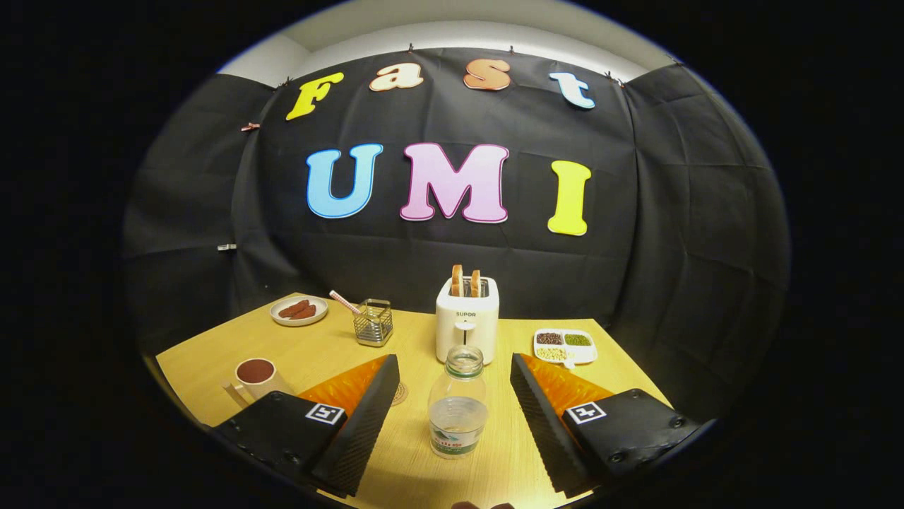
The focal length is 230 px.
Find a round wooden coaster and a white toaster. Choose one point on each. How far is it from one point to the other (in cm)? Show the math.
Round wooden coaster: pixel (403, 394), depth ~ 33.0 cm
White toaster: pixel (466, 313), depth ~ 40.3 cm
Offset across the image ~ 19.0 cm
Depth offset = 40.3 - 33.0 = 7.3 cm
Total distance = sqrt(offset across the image**2 + depth offset**2) = sqrt(19.0**2 + 7.3**2) = 20.4 cm
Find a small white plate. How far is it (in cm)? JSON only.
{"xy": [290, 301], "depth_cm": 63.7}
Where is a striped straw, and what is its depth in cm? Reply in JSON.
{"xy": [334, 294], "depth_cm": 42.8}
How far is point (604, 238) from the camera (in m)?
0.715
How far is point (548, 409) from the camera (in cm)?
7.6
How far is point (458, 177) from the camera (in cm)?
69.3
